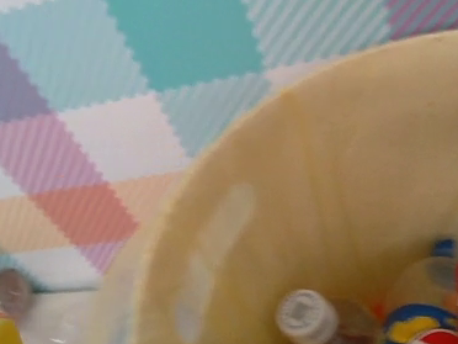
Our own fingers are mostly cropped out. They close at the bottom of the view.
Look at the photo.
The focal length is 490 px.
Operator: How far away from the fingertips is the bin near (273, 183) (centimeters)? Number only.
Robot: 17.4
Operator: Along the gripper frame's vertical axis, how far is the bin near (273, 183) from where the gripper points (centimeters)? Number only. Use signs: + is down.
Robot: 5.6
